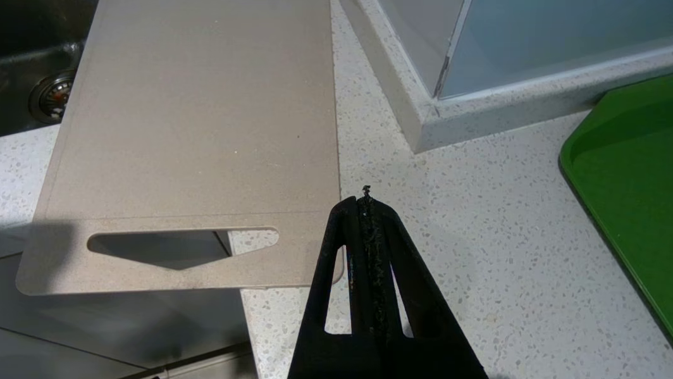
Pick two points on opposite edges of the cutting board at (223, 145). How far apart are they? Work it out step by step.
Actual size ≈ 26.3 cm
Edges: (55, 145), (337, 145)
Size in the image = 337 − 55 = 282 px
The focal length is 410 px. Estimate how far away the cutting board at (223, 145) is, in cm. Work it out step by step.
Distance from the camera = focal length × actual size / size in the image = 410 × 26.3 / 282 = 38.2 cm
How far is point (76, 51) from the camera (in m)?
0.694
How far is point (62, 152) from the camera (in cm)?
37.3
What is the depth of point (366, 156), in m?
0.371
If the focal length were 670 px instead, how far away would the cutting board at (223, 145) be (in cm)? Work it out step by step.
Distance from the camera = focal length × actual size / size in the image = 670 × 26.3 / 282 = 62.5 cm
